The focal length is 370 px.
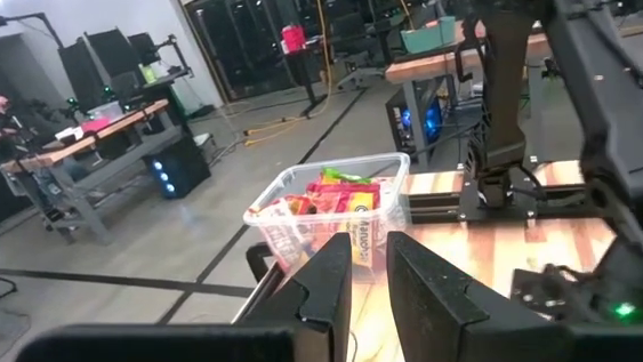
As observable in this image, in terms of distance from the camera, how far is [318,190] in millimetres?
571

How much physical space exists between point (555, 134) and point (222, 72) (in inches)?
170.79

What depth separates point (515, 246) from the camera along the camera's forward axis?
0.56m

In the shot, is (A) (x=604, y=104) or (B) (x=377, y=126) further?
(B) (x=377, y=126)

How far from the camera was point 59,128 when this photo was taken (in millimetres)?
3189

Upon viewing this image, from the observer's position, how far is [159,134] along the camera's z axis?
12.015 ft

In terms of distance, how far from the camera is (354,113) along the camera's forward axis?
4.14m

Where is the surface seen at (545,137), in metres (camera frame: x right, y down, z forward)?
(1.478, -0.287, 2.362)

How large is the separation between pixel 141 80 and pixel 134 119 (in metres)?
0.82

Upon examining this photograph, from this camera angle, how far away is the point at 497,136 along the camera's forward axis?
53.3cm

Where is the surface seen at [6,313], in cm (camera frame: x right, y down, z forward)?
(-208.7, 87.9, 252.8)

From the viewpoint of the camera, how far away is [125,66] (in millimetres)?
3896

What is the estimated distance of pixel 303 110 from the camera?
4.85 m

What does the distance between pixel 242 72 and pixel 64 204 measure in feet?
9.26

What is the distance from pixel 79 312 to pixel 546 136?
325.0 cm

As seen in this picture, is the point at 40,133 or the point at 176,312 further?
the point at 40,133

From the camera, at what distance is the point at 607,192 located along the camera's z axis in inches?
11.39

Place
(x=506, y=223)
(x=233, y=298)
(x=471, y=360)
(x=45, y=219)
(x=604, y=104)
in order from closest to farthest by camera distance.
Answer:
(x=471, y=360), (x=604, y=104), (x=506, y=223), (x=233, y=298), (x=45, y=219)

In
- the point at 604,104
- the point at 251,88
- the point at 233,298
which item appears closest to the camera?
the point at 604,104

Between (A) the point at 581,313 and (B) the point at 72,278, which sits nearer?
(A) the point at 581,313

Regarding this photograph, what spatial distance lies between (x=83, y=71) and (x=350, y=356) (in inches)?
161.50

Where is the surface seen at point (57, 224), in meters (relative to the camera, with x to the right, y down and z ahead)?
(-2.277, 0.376, 3.278)

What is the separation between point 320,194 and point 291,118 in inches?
167.59
